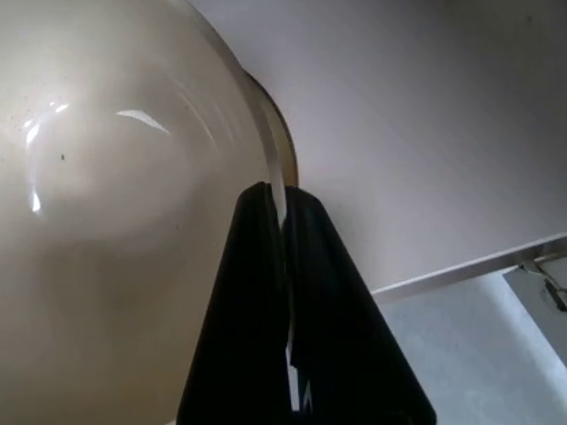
farther object (the bowl at (44, 213) | point (403, 12)): Point (403, 12)
camera range to point (211, 245): 15 centimetres
distance from point (488, 137) to the bowl at (44, 213): 17 centimetres
estimated depth of point (2, 63): 14 centimetres
point (437, 261) observed depth: 17 centimetres
point (370, 129) depth from viewpoint: 19 centimetres
